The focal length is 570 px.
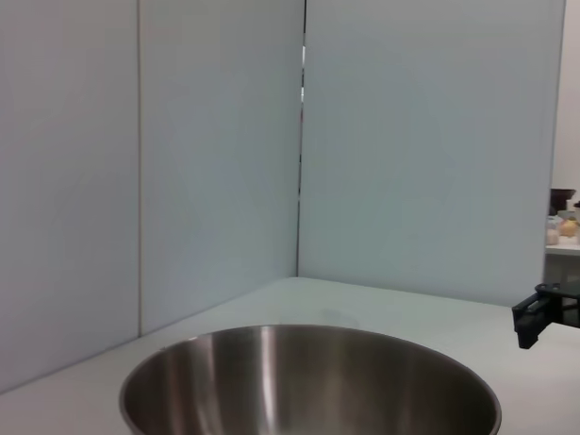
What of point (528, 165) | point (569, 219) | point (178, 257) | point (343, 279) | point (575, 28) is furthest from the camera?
point (575, 28)

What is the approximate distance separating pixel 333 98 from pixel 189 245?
0.383 metres

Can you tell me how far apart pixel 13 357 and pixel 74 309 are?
0.245ft

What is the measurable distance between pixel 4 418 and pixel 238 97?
50.8cm

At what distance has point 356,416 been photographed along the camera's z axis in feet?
1.417

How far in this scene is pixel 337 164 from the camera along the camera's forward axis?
972 mm

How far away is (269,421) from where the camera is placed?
1.421 ft

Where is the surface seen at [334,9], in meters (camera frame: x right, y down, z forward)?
(0.073, -0.341, 0.950)

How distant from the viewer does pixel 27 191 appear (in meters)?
0.526

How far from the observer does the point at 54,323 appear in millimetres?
565

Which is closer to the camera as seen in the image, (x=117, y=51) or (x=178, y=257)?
(x=117, y=51)

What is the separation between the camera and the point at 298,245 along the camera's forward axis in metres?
1.022

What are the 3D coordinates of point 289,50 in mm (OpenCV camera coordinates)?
(-2, -271, 935)

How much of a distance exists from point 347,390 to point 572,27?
252.2 centimetres

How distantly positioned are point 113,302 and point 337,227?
1.478ft

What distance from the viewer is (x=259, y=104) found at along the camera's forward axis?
0.869 m

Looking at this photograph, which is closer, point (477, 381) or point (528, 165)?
point (477, 381)

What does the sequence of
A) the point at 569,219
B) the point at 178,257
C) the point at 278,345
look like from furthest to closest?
1. the point at 569,219
2. the point at 178,257
3. the point at 278,345

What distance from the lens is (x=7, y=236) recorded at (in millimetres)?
511

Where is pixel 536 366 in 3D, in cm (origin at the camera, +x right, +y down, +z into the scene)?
(26.1, 15.8, 62.1)

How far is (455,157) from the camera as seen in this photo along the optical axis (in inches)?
34.40

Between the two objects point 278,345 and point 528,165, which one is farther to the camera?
point 528,165

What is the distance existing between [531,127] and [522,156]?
41mm
